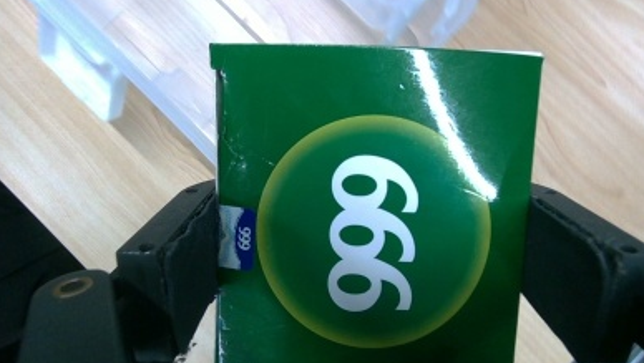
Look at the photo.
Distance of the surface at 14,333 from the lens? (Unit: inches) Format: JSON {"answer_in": 12.4}
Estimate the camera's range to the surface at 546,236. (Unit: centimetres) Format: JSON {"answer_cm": 7.6}
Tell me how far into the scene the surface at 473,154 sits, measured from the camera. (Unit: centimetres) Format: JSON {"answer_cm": 8.0}
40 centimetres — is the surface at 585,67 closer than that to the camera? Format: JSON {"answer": true}
